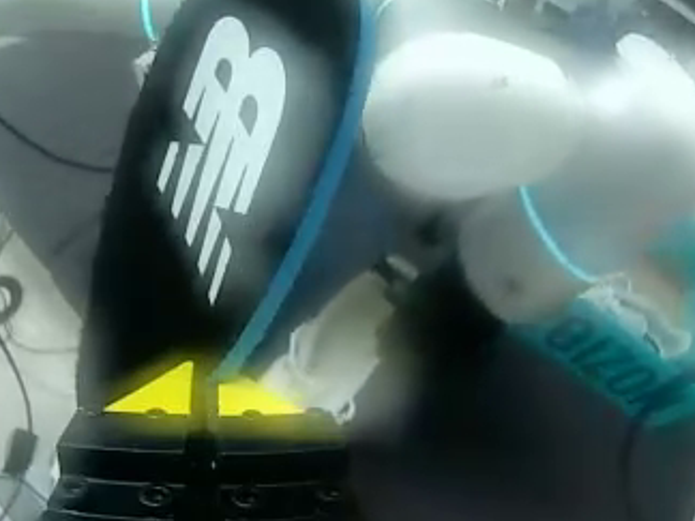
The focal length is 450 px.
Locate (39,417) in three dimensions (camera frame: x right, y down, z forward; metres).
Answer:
(-0.933, 0.548, 1.152)

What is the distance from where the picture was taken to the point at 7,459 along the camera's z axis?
1.057 metres

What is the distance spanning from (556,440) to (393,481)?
9.97 inches

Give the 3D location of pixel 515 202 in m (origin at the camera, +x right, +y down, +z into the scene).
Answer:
(0.103, -0.030, 0.258)

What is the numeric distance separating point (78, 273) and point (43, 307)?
0.948 meters

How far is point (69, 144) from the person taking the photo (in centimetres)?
73.4

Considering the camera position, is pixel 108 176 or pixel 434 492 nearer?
pixel 434 492

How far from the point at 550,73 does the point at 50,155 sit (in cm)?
85.5

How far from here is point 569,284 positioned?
261mm

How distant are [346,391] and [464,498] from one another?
24.2cm

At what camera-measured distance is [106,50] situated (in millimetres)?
873

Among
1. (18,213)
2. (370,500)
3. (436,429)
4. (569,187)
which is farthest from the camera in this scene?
(18,213)

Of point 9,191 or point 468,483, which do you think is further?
point 9,191

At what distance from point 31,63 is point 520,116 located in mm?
1142

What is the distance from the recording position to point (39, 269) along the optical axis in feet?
4.534

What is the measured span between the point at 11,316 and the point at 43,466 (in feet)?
1.998

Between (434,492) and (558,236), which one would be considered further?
(434,492)

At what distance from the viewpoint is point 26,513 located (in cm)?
82.1

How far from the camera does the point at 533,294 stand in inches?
11.10

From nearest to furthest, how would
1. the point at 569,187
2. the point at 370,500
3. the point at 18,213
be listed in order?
the point at 569,187 → the point at 370,500 → the point at 18,213

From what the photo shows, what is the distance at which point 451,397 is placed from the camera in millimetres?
605

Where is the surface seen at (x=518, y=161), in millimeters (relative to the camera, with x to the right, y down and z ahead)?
(96, -49, 233)

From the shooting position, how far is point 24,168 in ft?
2.293
